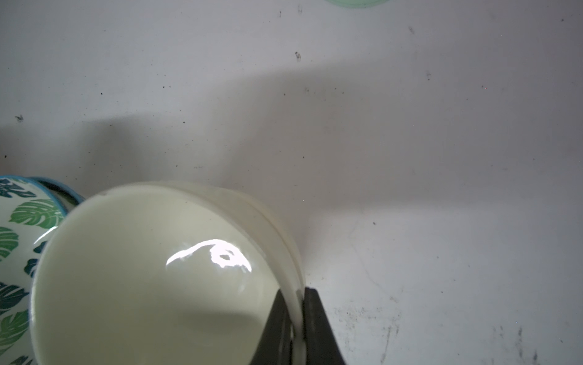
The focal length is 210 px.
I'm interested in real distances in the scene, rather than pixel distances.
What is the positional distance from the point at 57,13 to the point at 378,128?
1.113 ft

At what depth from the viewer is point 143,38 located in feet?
0.654

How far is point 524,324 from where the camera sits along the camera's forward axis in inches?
5.69

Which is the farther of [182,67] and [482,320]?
[182,67]

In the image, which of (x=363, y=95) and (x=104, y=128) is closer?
(x=363, y=95)

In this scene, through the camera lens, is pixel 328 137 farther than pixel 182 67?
No

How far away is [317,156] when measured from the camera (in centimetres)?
17.0

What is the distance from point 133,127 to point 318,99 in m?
0.175

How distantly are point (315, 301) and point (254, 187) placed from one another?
0.361 feet

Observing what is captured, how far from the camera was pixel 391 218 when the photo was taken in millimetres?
160

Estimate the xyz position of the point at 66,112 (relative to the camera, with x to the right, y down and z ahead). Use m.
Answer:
(-0.226, -0.065, 0.210)

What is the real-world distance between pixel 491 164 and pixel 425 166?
4.5 cm

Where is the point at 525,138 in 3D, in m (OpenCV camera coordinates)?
(0.169, -0.029, 0.148)

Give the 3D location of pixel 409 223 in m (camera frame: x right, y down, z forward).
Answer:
(0.090, 0.029, 0.158)

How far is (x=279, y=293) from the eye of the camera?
3.47 inches

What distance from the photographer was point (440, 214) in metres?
0.155

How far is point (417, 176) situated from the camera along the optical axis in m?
0.158

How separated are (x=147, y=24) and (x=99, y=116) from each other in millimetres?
95

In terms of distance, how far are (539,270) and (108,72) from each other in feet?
1.287

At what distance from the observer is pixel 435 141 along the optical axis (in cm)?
15.7

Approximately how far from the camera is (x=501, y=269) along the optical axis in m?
0.147
